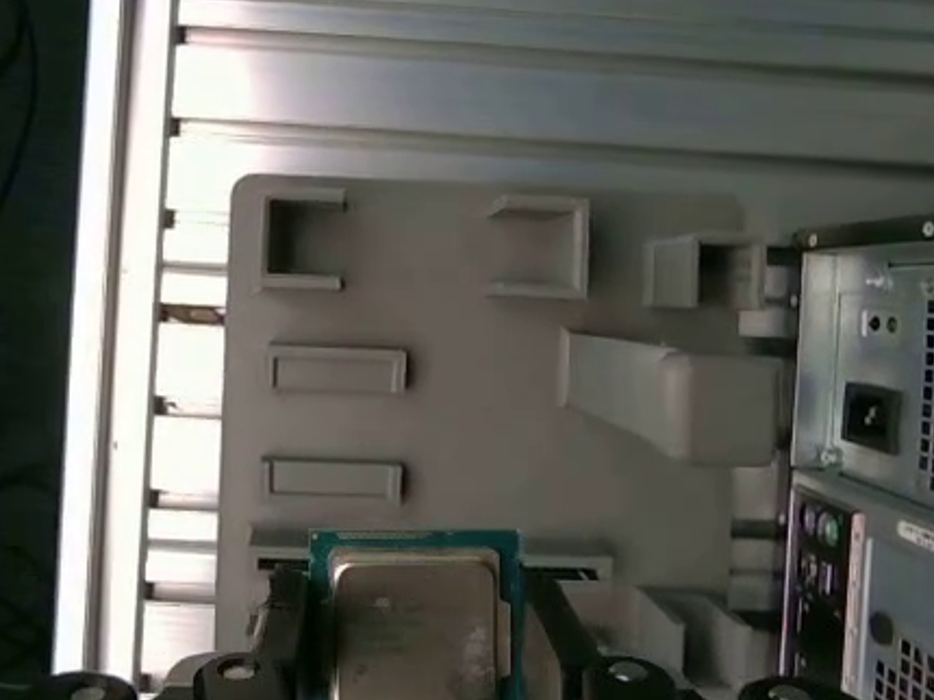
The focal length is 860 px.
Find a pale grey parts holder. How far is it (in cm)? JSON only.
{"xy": [704, 268], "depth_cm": 35.5}
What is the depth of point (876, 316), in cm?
33.5
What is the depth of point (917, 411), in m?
0.307
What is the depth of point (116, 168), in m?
0.367
